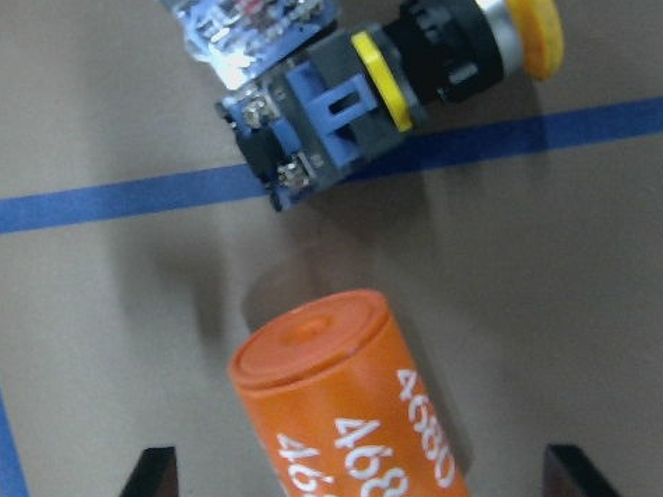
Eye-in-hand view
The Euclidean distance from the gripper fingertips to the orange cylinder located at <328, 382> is 26 millimeters.
